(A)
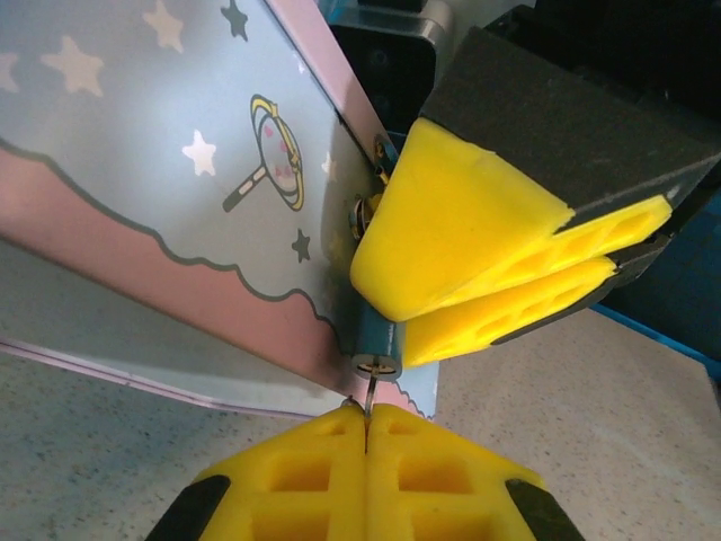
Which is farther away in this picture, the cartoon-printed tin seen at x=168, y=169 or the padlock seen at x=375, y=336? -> The padlock.
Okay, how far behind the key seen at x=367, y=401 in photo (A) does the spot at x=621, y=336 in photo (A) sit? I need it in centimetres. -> Approximately 46.6 centimetres.
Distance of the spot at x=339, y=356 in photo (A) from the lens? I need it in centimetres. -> Approximately 10.3 centimetres.
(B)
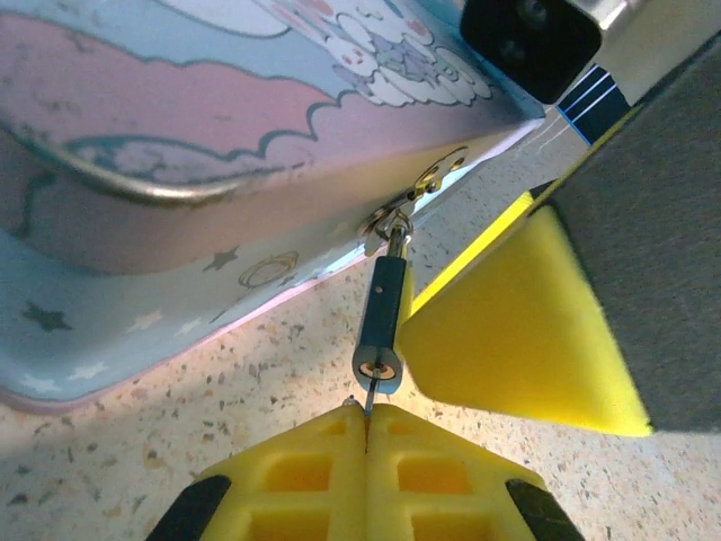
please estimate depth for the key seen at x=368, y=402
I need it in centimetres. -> Approximately 9.0 centimetres.
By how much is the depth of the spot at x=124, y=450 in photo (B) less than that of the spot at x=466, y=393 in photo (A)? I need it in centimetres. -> 27.3 centimetres.
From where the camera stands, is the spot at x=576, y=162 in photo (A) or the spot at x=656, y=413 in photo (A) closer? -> The spot at x=576, y=162 in photo (A).
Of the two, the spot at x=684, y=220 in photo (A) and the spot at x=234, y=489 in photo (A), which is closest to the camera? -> The spot at x=234, y=489 in photo (A).
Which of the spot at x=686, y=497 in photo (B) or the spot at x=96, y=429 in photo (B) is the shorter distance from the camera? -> The spot at x=96, y=429 in photo (B).
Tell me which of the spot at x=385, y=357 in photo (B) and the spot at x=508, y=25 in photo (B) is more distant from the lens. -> The spot at x=508, y=25 in photo (B).
